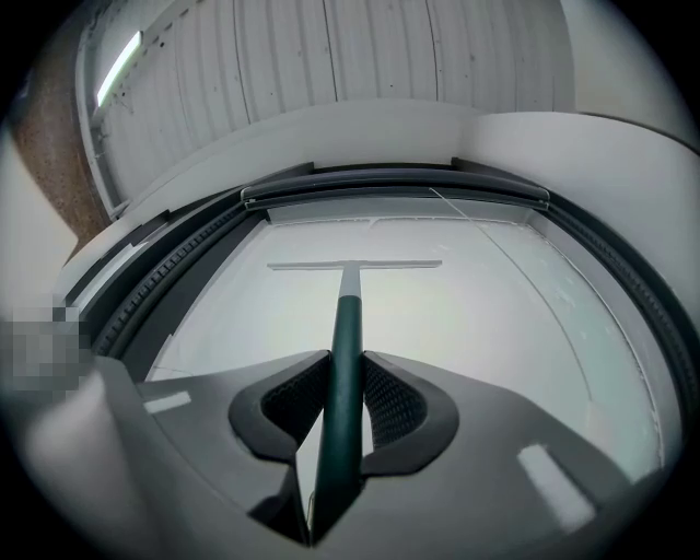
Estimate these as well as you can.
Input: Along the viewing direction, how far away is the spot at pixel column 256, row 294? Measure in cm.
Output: about 22.5 centimeters
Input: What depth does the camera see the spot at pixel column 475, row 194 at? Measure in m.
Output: about 0.285 meters
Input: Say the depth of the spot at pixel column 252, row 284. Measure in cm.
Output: about 24.2 centimeters
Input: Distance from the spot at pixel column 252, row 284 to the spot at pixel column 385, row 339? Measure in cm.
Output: about 21.5 centimeters
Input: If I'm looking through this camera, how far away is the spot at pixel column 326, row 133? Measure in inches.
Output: about 31.5 inches
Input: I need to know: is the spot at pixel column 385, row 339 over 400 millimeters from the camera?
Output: no
